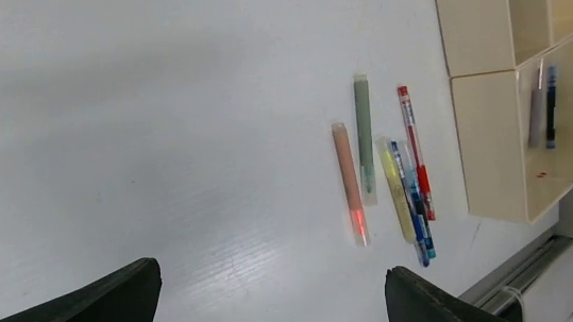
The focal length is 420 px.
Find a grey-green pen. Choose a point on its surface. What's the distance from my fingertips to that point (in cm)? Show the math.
Where the fingertips would meet: pixel (270, 271), depth ≈ 14.9 cm
Grey-green pen: pixel (361, 87), depth ≈ 36.7 cm
Ahead = object depth - fingertip depth = 36.7 - 14.9 = 21.8 cm
Right of the fingertips ≈ 7.2 cm
Down from the fingertips ≈ -13.8 cm
Total distance = √(ahead² + right² + down²) = √(21.8² + 7.2² + (-13.8)²) = 26.8 cm
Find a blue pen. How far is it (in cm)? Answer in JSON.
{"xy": [404, 157], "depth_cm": 41.6}
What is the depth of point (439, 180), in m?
0.461
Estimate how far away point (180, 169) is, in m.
0.290
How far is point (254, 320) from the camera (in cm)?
34.8
